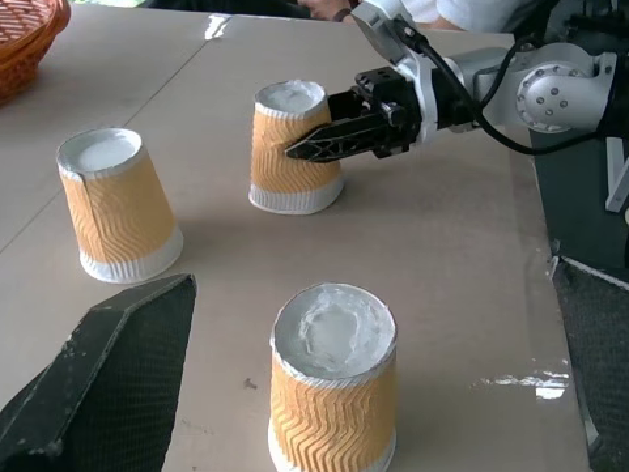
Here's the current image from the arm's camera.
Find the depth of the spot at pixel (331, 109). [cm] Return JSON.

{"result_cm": 38.3}

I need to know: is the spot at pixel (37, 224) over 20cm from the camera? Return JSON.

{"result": true}

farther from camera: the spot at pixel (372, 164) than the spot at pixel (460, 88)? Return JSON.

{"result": true}

